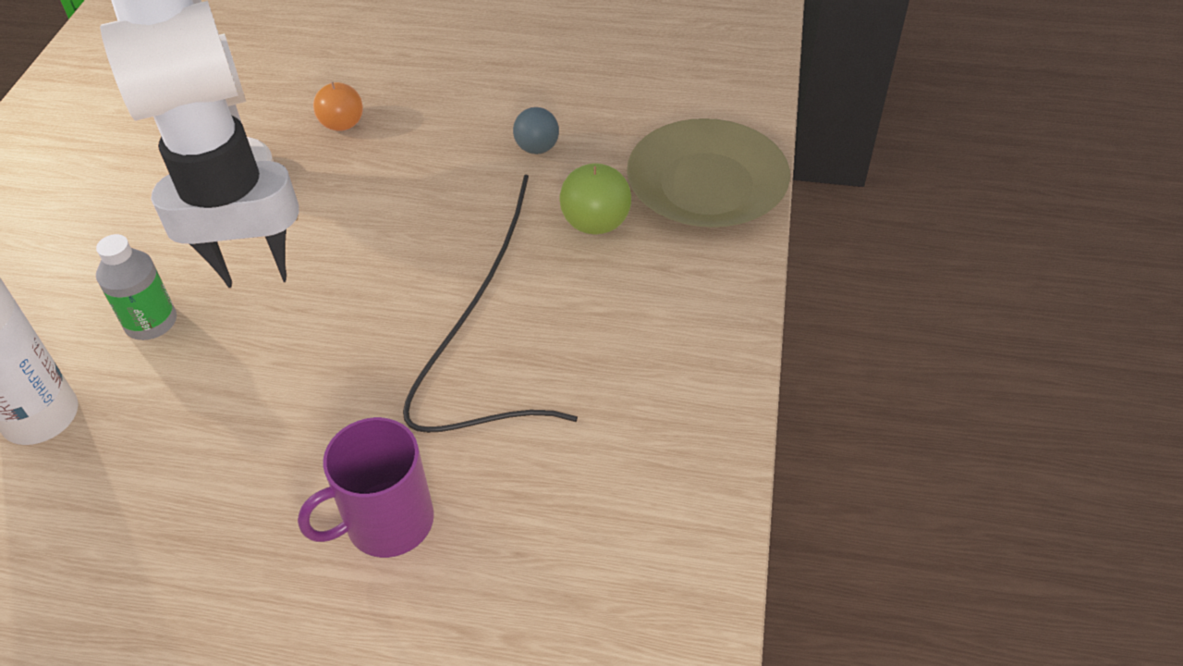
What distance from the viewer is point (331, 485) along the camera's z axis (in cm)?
89.3

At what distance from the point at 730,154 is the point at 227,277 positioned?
616 mm

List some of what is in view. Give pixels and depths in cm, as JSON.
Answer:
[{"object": "mug", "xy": [370, 470], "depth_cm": 98.5}, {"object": "bottle", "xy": [134, 289], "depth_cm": 107.7}]

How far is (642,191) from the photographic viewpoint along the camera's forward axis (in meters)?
1.243

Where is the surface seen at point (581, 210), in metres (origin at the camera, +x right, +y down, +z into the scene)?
(-0.011, -0.135, 1.174)

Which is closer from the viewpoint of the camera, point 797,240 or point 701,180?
point 701,180

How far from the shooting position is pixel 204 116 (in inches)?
33.65

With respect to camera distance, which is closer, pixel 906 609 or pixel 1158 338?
pixel 906 609

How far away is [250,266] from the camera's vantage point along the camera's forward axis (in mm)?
1199

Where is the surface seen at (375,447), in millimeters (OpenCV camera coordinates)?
(-195, 103, 963)

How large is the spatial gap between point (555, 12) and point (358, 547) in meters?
0.866

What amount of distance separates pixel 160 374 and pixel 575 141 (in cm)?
56.0

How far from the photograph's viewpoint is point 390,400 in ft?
3.529

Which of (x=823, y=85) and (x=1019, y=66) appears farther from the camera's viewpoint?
(x=1019, y=66)

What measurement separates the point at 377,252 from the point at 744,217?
419 mm

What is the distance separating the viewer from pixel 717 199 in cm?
125.3

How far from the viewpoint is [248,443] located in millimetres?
1044

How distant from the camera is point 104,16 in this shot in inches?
60.00
